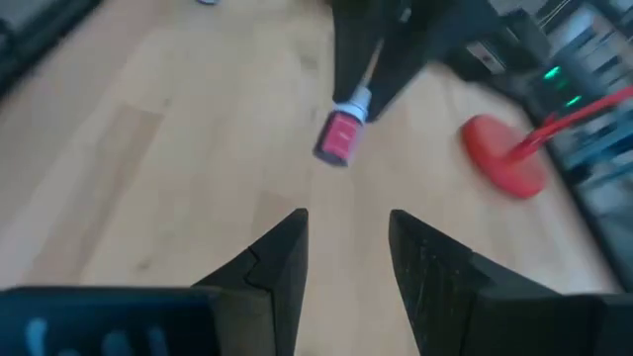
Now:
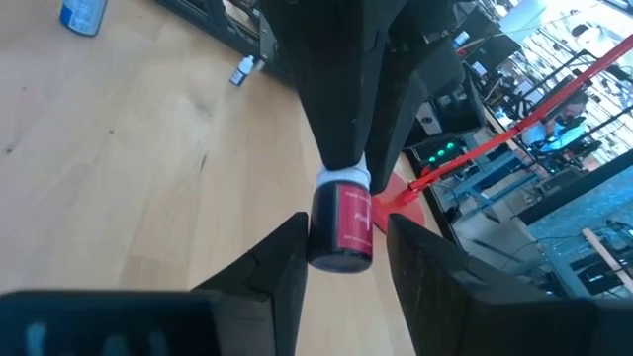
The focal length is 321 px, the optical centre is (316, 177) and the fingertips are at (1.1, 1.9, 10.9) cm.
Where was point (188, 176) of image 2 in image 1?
[301, 127]
